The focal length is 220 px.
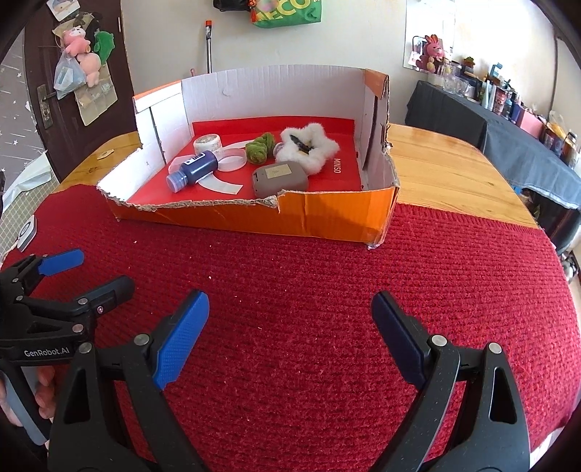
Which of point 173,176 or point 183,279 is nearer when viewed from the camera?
point 183,279

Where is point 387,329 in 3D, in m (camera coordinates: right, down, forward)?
(0.043, 0.043, 0.084)

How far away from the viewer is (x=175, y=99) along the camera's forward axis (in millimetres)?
268

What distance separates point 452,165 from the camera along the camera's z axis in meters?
0.271

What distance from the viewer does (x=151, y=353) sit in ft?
0.190

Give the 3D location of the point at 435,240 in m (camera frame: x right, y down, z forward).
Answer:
(0.127, 0.008, 0.164)

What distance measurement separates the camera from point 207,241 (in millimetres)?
174

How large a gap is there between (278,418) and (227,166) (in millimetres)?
242

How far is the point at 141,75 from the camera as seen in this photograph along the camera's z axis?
1.009m

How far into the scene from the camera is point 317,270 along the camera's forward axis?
152 mm

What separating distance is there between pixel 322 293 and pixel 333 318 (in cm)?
1.9

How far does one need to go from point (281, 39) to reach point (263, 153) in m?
1.101

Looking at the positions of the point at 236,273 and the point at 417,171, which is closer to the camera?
the point at 236,273

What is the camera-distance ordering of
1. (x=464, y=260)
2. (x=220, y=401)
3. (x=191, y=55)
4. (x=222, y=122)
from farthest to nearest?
(x=191, y=55) > (x=222, y=122) > (x=464, y=260) > (x=220, y=401)

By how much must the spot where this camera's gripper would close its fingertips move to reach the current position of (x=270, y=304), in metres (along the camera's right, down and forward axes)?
(-0.013, 0.009, 0.007)

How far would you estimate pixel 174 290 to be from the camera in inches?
5.62

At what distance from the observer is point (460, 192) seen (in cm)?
22.1

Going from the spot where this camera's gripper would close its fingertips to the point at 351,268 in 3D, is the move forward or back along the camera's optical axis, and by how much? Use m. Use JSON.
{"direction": "forward", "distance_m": 0.023}

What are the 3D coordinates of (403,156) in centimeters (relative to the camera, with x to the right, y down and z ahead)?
(16.6, -10.9, 27.9)

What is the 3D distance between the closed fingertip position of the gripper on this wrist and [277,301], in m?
0.014

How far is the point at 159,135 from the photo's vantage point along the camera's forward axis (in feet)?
0.831

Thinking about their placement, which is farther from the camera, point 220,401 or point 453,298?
point 453,298

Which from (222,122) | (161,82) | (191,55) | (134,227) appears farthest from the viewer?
(161,82)

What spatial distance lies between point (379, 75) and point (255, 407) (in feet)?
0.844

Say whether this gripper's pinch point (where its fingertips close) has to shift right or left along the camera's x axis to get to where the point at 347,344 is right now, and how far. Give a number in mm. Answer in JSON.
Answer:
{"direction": "right", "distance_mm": 33}

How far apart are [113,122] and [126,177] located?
1436 mm

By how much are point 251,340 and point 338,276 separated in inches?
2.79
